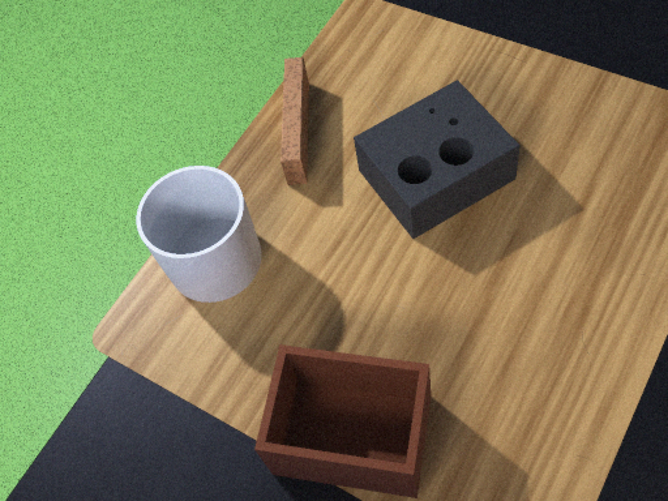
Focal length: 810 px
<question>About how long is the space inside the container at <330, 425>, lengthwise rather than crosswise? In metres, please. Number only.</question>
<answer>0.09</answer>
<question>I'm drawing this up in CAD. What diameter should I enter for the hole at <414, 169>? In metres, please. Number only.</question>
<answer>0.03</answer>
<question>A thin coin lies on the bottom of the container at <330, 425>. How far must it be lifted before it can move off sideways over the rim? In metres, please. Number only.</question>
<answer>0.06</answer>
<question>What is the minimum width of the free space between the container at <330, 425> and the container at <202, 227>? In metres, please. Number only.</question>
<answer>0.09</answer>
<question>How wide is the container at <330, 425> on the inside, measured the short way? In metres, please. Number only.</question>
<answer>0.06</answer>
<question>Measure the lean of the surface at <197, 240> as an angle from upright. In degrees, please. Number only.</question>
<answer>90</answer>
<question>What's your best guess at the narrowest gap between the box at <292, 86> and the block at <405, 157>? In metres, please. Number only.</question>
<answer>0.05</answer>
